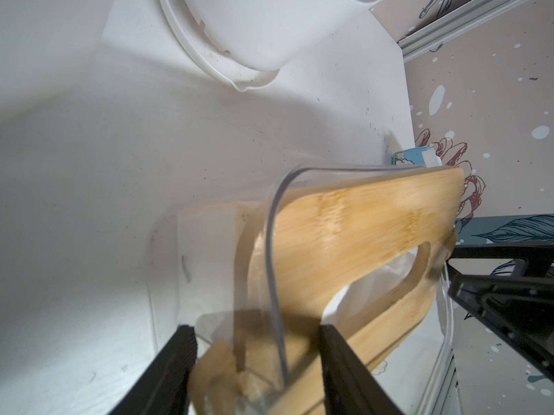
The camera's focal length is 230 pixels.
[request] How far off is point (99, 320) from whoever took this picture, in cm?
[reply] Depth: 11.2 cm.
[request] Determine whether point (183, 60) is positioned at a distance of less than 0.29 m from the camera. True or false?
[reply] True
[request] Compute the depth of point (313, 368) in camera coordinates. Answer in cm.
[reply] Estimated at 8.9 cm.
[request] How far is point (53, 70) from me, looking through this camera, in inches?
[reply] Its depth is about 4.2 in.
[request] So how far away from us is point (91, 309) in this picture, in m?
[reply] It's roughly 0.110 m from the lens.
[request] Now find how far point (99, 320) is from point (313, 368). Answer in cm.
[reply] Just about 10.6 cm.
